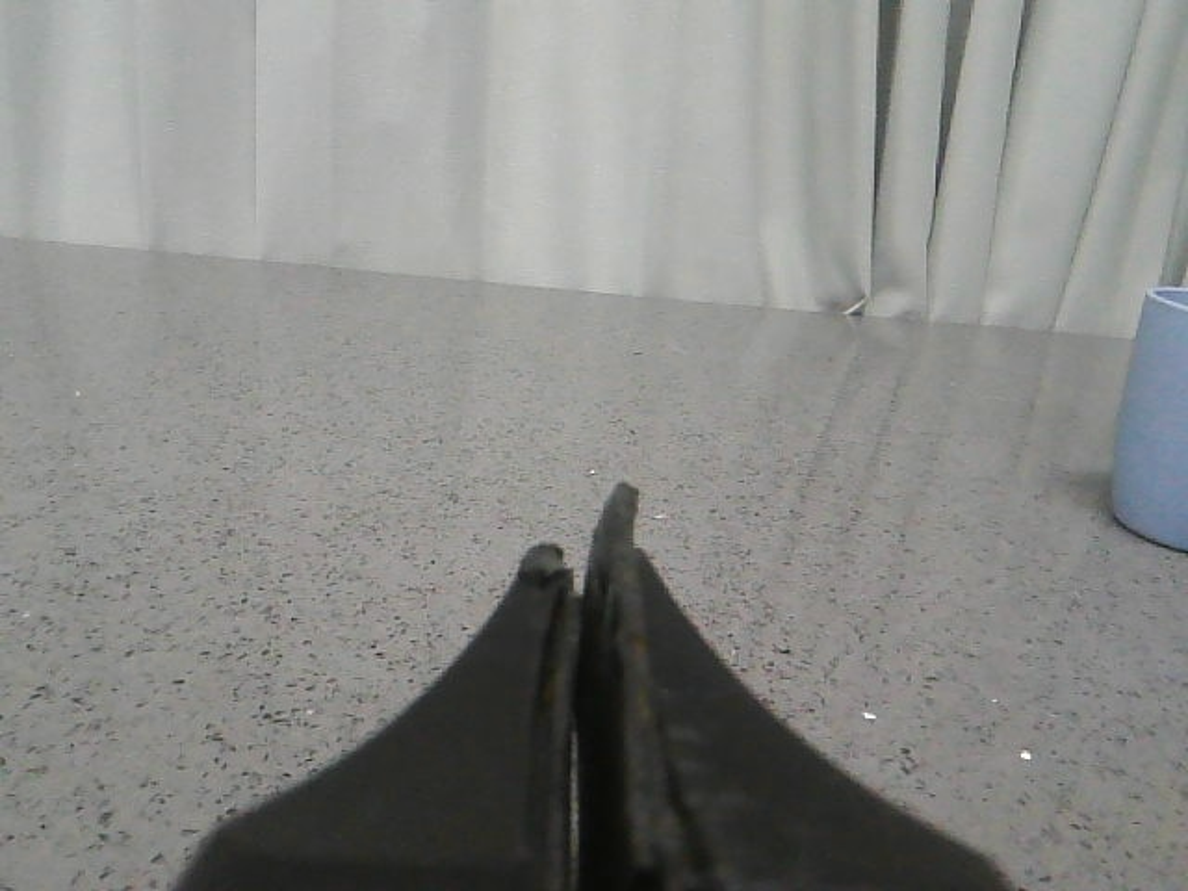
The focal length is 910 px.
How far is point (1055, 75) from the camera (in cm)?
75.4
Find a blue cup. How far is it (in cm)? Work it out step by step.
Position in the image: (1155, 444)
Edge pixels: (1149, 290), (1149, 541)
Size in pixels = 541 - 290 = 251 px
Physical size ≈ 11.1 cm
Distance from the camera = focal length × physical size / size in pixels = 910 × 11.1 / 251 = 40.2 cm
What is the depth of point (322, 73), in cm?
71.3
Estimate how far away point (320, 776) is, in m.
0.07
